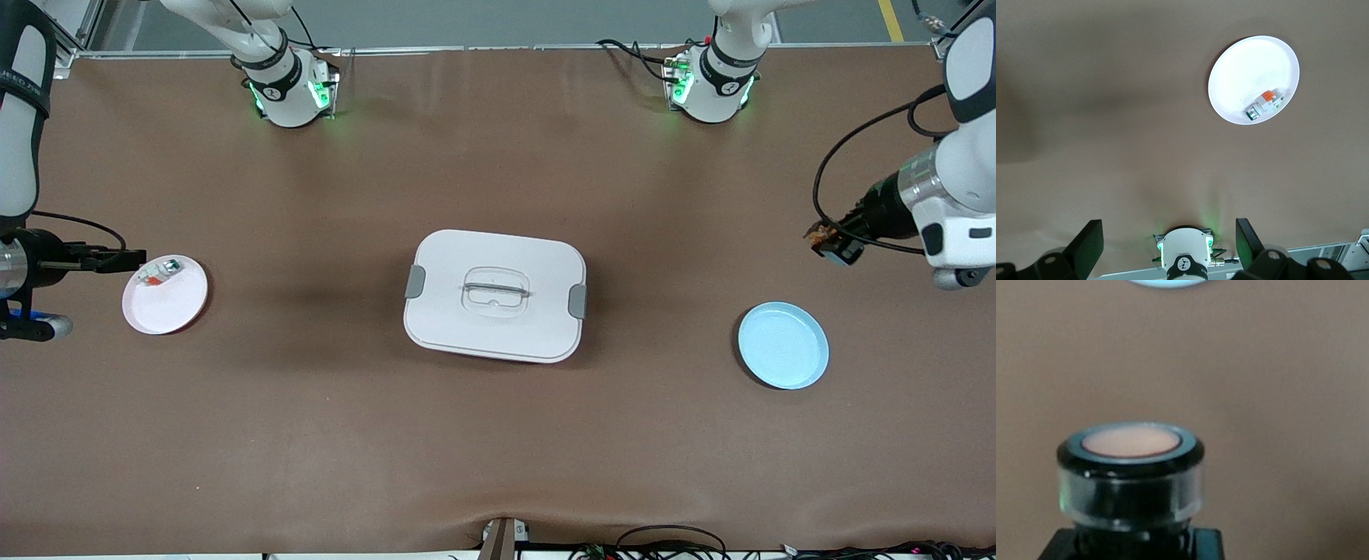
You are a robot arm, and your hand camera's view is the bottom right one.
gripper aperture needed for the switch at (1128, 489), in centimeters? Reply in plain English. For the switch at (1128, 489), the width is 3.3 centimetres.
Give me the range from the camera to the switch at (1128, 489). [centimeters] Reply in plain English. From the lens, the switch at (1128, 489) is about 12.9 centimetres away.
